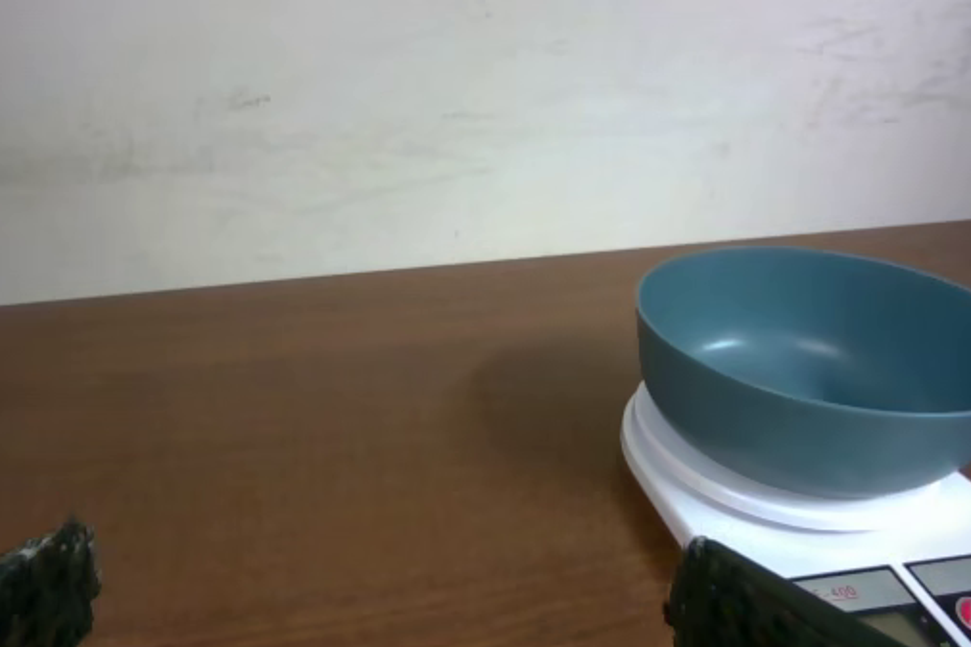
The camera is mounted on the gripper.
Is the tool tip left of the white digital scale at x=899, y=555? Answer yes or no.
yes
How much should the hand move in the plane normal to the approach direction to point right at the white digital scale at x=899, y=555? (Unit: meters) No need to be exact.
right by 0.22 m and down by 0.13 m
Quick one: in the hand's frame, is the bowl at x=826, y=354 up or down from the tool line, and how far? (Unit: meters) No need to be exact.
down by 0.09 m
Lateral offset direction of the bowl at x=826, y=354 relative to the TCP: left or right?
right
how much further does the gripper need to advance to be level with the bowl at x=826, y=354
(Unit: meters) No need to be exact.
0.25 m
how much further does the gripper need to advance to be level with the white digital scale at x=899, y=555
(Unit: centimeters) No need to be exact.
13 cm
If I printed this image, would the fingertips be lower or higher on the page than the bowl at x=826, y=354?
lower
